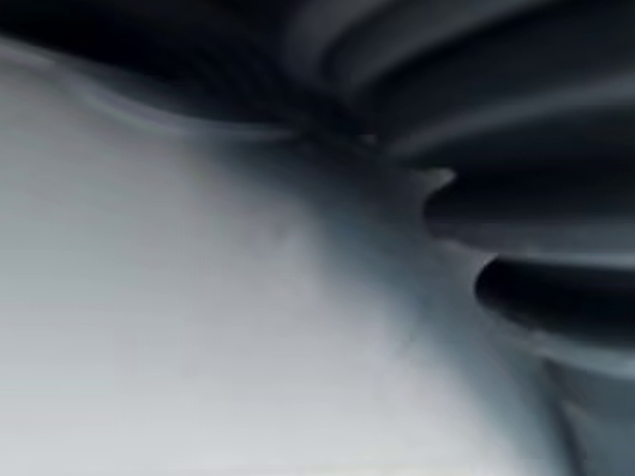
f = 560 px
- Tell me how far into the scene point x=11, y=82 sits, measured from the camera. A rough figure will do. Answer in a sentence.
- Relative to the camera, point x=11, y=82 sits at a depth of 0.08 meters.
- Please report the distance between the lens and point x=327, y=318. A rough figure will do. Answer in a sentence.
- The distance from the camera to point x=327, y=318 comes out to 0.07 meters.
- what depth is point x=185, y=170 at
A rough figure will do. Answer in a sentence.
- From the lens, point x=185, y=170 is about 0.08 meters away.
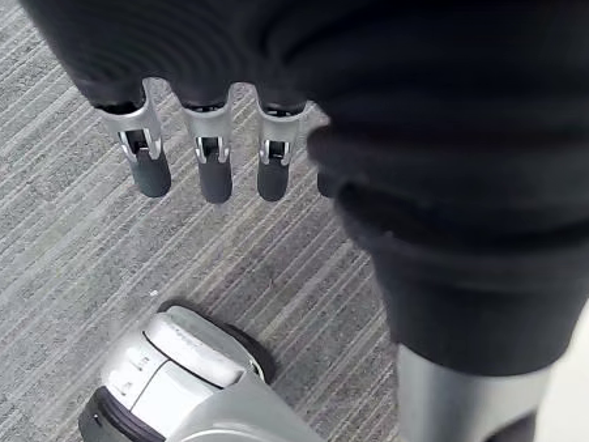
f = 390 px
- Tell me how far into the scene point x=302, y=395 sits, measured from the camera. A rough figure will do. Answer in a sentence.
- Relative to the camera, point x=302, y=395 sits at a depth of 0.54 meters.
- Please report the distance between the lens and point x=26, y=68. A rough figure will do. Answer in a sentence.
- The distance from the camera to point x=26, y=68 comes out to 0.56 meters.
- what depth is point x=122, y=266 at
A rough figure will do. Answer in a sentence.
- From the lens, point x=122, y=266 is about 0.54 meters away.
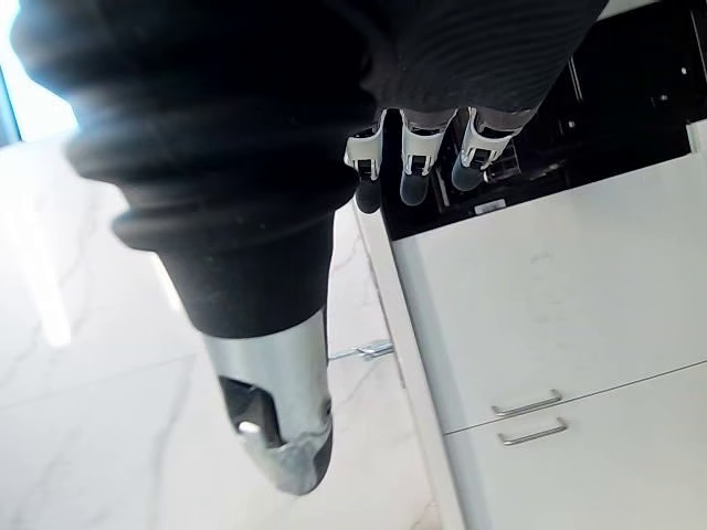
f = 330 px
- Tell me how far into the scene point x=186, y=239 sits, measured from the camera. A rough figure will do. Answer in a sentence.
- Relative to the camera, point x=186, y=239 sits at a depth of 0.05 meters.
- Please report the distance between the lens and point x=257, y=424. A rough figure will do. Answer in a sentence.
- The distance from the camera to point x=257, y=424 comes out to 0.07 meters.
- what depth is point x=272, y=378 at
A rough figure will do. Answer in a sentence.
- From the lens, point x=272, y=378 is about 0.07 meters away.
